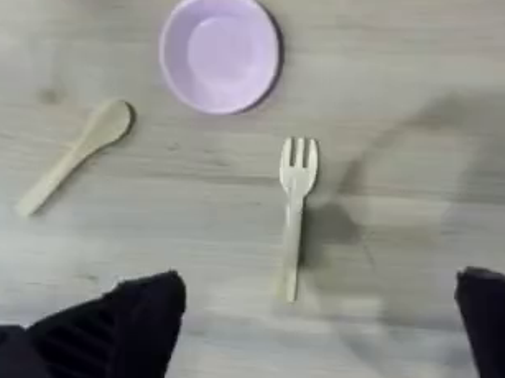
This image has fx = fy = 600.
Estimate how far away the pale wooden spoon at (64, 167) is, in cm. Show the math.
Actual size ≈ 11.4 cm
Edges: (19, 213), (128, 104)
Apparent size = sqrt((128 - 19)^2 + (213 - 104)^2) = 154 px
Distance from the camera = focal length * actual size / apparent size = 600 * 11.4 / 154 = 44.4 cm
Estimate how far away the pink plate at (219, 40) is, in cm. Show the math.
Actual size ≈ 7.9 cm
Edges: (160, 51), (278, 51)
Apparent size = 278 - 160 = 118 px
Distance from the camera = focal length * actual size / apparent size = 600 * 7.9 / 118 = 40.2 cm
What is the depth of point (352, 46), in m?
0.391
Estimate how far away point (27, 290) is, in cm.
44.3
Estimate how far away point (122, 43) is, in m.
0.409
